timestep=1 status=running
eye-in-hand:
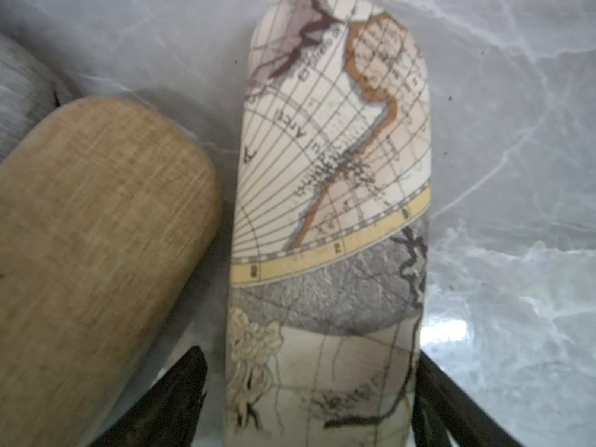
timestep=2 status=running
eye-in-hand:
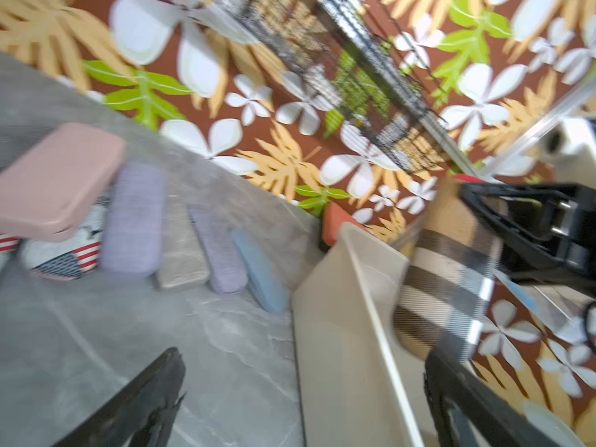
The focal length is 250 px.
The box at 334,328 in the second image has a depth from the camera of 34.6 cm.
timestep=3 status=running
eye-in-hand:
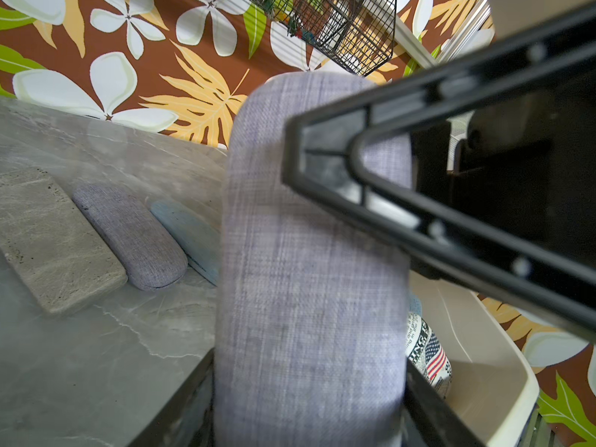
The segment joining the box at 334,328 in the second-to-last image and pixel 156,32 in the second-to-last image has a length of 56.2 cm.
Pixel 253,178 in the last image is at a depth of 7.4 cm.
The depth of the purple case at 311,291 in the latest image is 7.0 cm.
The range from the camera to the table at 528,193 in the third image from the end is 10.3 cm.
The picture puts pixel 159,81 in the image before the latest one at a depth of 50.5 cm.
